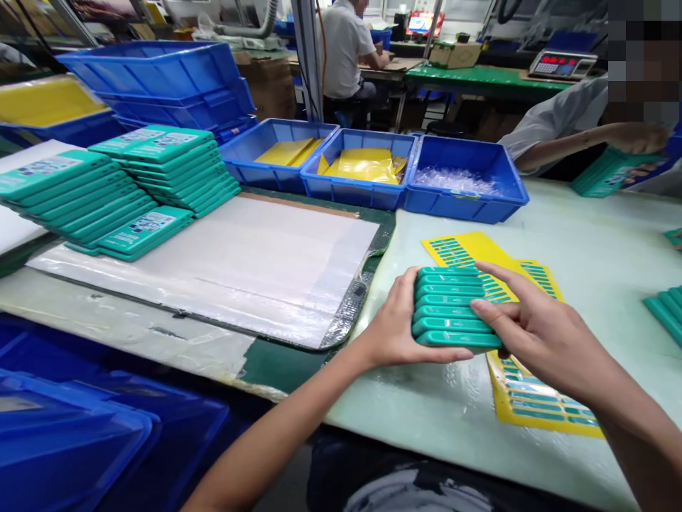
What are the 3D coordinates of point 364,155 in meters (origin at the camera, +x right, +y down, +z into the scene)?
(0.076, -0.424, 0.720)

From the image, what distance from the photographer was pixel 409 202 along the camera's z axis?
50.7cm

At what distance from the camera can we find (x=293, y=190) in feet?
1.967

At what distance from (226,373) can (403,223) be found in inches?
18.24

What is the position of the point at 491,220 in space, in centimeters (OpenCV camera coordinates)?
(34.7, -10.9, 49.6)

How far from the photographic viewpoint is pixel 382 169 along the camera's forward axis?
60.2cm

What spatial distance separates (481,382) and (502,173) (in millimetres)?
625

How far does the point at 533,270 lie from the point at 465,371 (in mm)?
290

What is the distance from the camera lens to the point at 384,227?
481 mm

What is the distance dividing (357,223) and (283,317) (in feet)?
0.932

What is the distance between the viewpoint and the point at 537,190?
2.013 feet

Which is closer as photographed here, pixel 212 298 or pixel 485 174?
pixel 212 298

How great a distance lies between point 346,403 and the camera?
284 mm

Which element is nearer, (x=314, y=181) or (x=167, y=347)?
(x=167, y=347)

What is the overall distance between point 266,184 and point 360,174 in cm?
25.0

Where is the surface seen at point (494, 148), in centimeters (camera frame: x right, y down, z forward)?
(44.5, -41.4, 61.9)

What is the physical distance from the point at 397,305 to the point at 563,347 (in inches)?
5.45

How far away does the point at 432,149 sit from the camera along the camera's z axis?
2.243ft

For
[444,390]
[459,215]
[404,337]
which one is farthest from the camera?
[459,215]

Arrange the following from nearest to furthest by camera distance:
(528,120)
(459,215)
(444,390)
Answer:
1. (444,390)
2. (459,215)
3. (528,120)

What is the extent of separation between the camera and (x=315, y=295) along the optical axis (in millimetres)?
370

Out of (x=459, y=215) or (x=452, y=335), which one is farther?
(x=459, y=215)

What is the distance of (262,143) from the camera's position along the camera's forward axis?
75.1 cm
